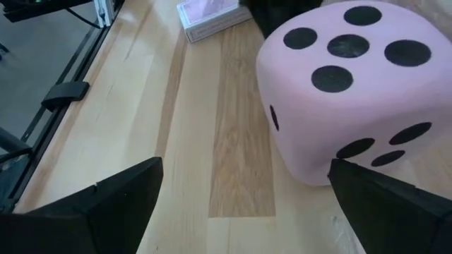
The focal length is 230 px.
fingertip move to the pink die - right 4.5 cm; up 4.6 cm; forward 0.7 cm
